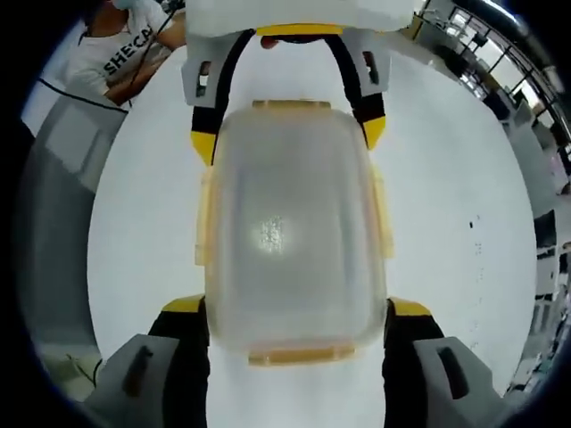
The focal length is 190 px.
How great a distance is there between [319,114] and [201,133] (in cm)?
8.7

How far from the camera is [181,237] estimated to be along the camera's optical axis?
17.0cm

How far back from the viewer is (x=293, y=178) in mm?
115

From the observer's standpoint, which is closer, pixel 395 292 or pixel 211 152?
pixel 211 152

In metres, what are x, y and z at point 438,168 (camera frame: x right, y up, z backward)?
(0.217, 0.073, -0.212)

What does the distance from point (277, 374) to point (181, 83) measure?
45.1 centimetres

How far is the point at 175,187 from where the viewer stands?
0.183 m

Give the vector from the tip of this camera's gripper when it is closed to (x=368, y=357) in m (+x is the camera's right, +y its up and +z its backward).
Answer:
(0.070, -0.092, -0.020)

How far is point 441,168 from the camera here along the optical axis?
0.213m

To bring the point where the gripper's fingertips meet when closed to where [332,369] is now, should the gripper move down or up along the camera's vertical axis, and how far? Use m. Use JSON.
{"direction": "down", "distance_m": 0.099}

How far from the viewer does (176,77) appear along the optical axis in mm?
240

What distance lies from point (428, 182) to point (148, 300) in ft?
1.229

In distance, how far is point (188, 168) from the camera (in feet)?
0.622

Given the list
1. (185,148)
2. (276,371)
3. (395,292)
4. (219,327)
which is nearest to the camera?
(219,327)

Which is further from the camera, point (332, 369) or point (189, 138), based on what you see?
point (189, 138)

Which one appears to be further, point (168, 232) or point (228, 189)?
point (168, 232)

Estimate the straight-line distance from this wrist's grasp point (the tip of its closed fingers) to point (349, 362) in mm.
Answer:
107

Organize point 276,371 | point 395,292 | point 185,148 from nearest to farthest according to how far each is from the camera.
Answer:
1. point 276,371
2. point 395,292
3. point 185,148

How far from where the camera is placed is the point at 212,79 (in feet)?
0.269

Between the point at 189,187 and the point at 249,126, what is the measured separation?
0.360 feet

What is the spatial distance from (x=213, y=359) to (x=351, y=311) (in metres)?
0.151

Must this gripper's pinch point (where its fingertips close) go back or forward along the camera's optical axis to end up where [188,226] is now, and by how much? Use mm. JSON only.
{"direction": "forward", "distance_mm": 46}

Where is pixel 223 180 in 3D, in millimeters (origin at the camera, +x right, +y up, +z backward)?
(-43, 23, -111)

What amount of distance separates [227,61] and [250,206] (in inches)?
3.52

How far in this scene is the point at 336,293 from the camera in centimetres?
10.3

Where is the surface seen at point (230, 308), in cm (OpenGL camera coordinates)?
(-3.6, -5.3, -9.8)

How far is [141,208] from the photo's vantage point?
175 mm
